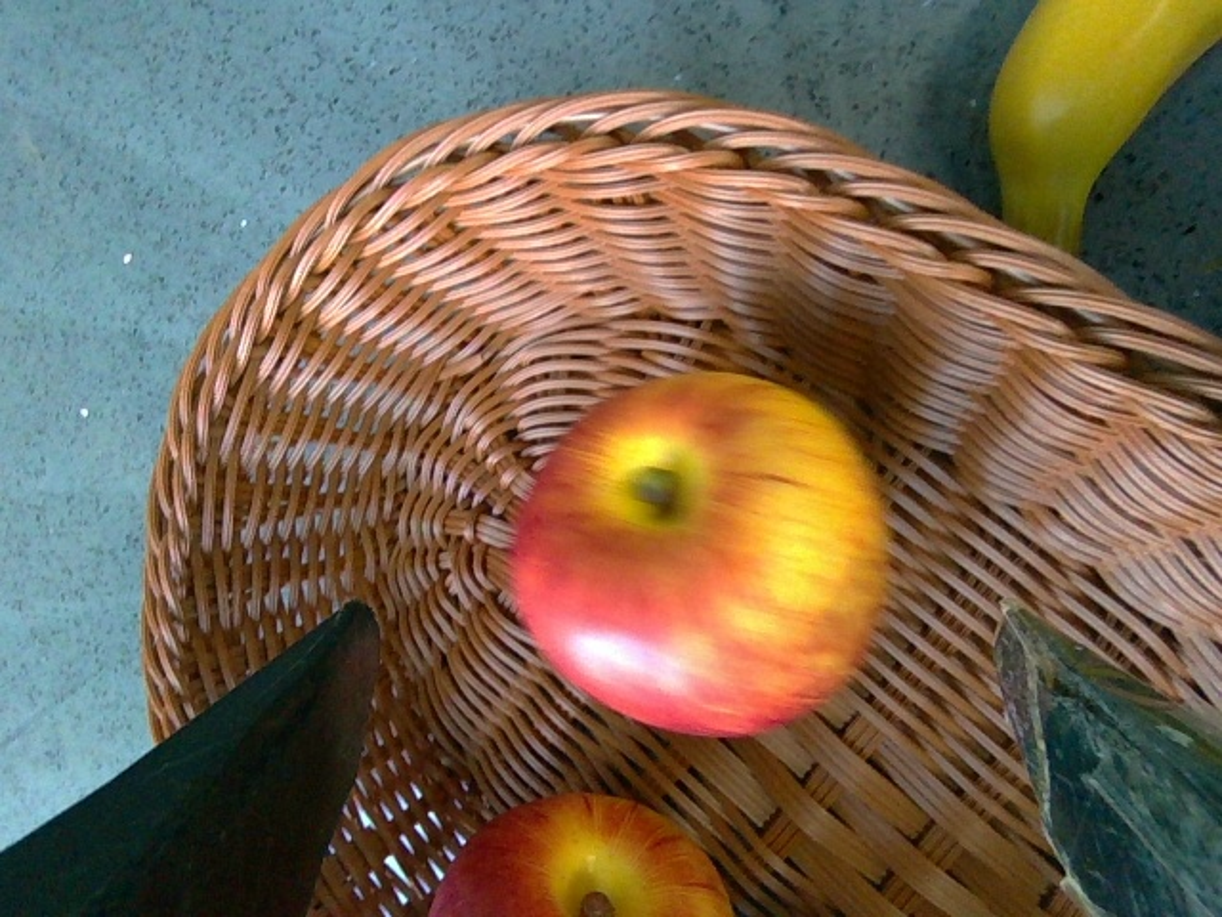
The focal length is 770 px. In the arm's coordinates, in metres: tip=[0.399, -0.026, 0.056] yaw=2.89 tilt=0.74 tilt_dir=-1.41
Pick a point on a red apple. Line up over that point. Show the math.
Red apple: at (569, 854)
Going straight down, the gripper lands at: (717, 621)
Error right in the picture ≈ -0.041 m
Error up in the picture ≈ -0.054 m
Picture right, in the arm's axes = (cos(yaw), sin(yaw)) = (cos(2.89), sin(2.89)) = (-0.969, 0.249)
Picture up, in the arm's axes = (-sin(yaw), cos(yaw)) = (-0.249, -0.969)
Move = error right * picture right + error up * picture up = -0.041 * (-0.969, 0.249) + (-0.054) * (-0.249, -0.969) = (0.053, 0.042) m
Goal = tip + move = (0.399, -0.026) + (0.053, 0.042) = (0.452, 0.016) m
Length of the move = sqrt(0.053^2 + 0.042^2) = 0.068 m
Lined up before the move (within 0.02 m)? 0.068 >= 0.02, so no
